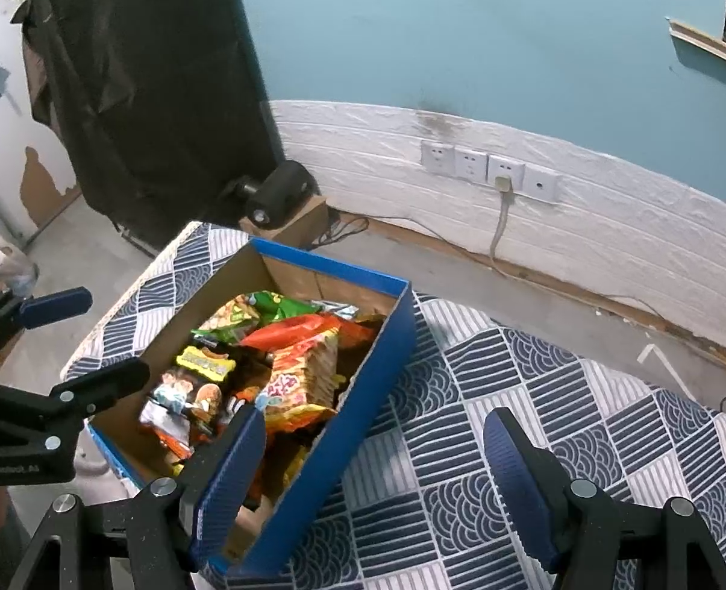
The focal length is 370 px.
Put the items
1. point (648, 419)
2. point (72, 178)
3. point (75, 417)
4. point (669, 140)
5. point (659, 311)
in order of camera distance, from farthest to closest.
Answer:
point (72, 178), point (659, 311), point (669, 140), point (648, 419), point (75, 417)

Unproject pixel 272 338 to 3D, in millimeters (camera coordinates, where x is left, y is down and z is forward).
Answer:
(84, 39, 333)

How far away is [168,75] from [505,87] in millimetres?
796

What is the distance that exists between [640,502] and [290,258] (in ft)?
1.628

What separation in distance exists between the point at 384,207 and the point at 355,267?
29.92 inches

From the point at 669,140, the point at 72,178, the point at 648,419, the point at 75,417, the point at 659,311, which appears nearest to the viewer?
the point at 75,417

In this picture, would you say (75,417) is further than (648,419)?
No

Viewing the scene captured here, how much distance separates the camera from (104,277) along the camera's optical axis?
1.313 metres

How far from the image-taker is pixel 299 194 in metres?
1.120

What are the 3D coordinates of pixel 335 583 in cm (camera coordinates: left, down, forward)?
(2.7, 26.1, 26.4)

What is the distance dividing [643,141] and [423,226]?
2.155 feet

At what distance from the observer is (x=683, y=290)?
2.153ft

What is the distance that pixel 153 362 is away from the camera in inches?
14.37

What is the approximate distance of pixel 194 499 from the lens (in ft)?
0.233

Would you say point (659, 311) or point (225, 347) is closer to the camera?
point (225, 347)

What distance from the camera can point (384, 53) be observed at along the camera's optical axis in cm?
72.8

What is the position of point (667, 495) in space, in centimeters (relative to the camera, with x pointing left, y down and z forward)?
(-33.6, 21.5, 26.0)

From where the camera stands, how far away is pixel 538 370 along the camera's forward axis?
0.375 metres

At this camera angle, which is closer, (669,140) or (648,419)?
(648,419)

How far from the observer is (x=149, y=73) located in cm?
68.2

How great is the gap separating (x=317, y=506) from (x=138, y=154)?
89.9cm

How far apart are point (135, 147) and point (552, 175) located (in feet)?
3.254

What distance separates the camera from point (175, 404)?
31.9 centimetres
